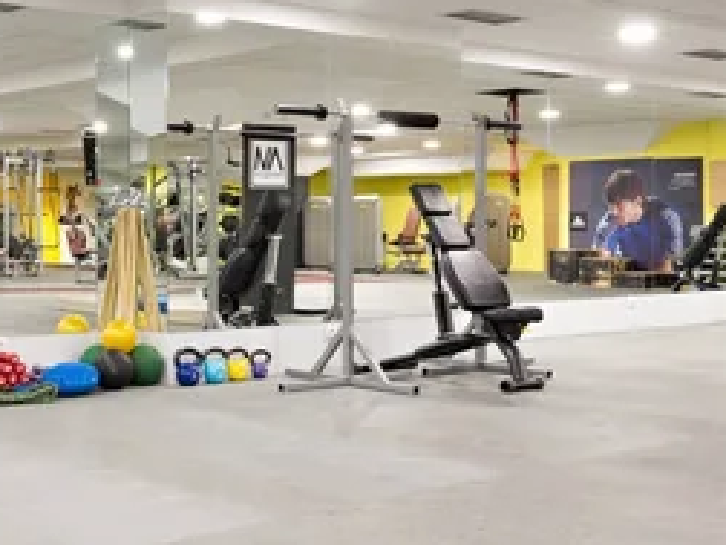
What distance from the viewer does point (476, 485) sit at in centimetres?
425

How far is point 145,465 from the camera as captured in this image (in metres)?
4.44

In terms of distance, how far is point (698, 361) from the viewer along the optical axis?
27.2 ft

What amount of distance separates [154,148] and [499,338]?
2.33 metres

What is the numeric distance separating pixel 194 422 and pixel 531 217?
7.34 meters

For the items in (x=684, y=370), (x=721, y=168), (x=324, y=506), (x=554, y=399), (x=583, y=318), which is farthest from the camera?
(x=721, y=168)

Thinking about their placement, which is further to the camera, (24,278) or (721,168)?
(721,168)

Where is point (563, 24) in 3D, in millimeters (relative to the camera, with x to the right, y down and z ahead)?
(1445, -1824, 8760)

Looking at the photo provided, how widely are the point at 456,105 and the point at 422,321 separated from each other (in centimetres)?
200

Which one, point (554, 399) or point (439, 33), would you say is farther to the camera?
point (439, 33)

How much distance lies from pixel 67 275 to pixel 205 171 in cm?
133

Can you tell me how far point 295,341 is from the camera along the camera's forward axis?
7540 mm

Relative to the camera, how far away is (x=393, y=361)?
7.07 metres

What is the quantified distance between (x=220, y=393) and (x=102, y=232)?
139 centimetres

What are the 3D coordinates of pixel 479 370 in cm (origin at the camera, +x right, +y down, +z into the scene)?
(69, 59, 738)

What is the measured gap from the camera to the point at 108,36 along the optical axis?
6989 millimetres

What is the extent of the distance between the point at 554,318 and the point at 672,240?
9.03ft

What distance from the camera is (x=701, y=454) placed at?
4.95 m

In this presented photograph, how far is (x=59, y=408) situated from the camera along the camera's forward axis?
581 cm

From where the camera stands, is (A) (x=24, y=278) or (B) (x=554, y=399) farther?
(A) (x=24, y=278)

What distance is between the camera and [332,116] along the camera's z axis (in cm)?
695

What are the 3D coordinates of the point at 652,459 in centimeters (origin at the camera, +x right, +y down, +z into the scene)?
(110, 72, 481)

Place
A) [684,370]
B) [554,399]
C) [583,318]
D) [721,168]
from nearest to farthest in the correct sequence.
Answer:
[554,399], [684,370], [583,318], [721,168]
